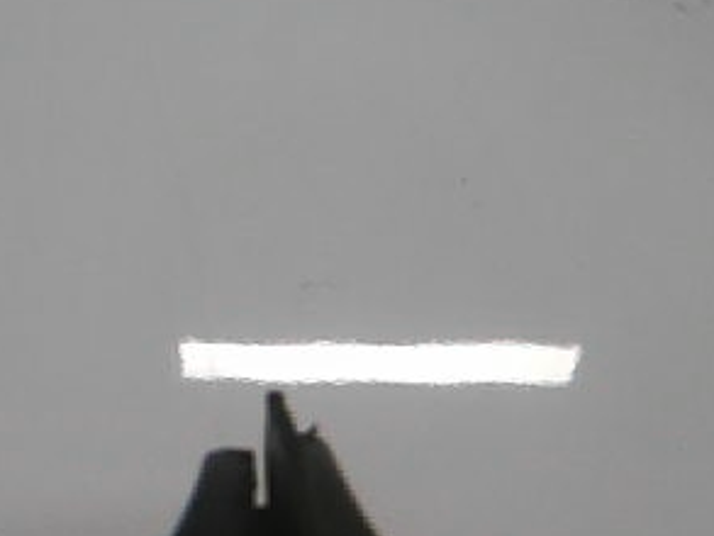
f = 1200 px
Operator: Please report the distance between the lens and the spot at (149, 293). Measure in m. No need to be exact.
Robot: 0.34 metres
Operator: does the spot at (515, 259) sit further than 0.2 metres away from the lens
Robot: Yes
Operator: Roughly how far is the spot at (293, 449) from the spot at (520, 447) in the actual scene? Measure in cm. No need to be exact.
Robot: 24 centimetres
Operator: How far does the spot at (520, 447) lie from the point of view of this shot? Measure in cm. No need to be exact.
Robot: 34 centimetres
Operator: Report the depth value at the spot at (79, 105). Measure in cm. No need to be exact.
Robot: 35 centimetres
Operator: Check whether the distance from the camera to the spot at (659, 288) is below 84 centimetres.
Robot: Yes
